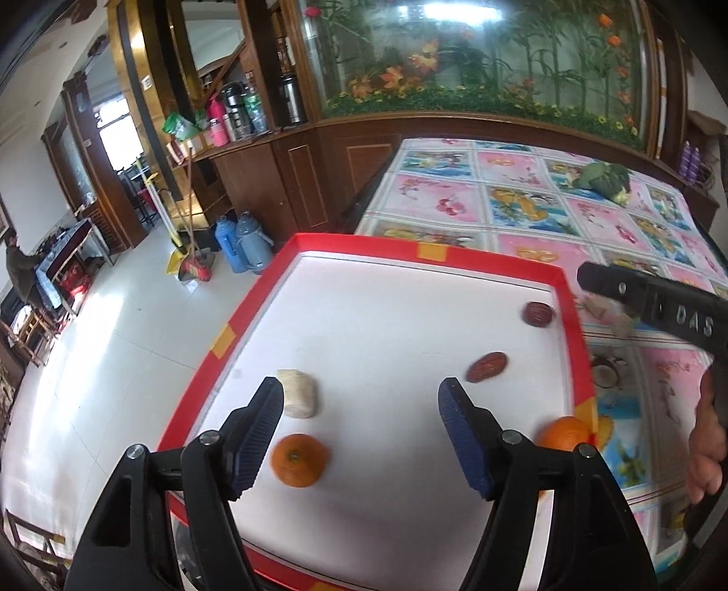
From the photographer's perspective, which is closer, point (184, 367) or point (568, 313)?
point (568, 313)

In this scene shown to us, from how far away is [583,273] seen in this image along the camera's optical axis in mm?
131

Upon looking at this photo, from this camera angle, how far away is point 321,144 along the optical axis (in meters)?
1.241

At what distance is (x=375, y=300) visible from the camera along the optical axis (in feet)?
0.757

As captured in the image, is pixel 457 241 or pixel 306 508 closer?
pixel 306 508

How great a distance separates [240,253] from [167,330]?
0.660 meters

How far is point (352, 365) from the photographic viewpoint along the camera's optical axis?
192 millimetres

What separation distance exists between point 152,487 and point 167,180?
2.172 meters

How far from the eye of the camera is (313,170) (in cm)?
132.0

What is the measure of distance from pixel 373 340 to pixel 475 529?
0.148 metres

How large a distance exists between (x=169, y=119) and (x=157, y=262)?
1.379 m

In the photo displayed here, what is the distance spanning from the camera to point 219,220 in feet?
4.683

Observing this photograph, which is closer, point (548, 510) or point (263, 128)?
point (548, 510)

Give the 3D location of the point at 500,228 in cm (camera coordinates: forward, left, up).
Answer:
(29.8, -16.7, 9.5)

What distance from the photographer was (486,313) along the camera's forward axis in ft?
0.690

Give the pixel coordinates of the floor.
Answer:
(100, 345)

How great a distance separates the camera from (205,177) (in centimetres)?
158.3

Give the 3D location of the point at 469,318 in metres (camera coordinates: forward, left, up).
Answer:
(0.208, -0.085, -0.008)
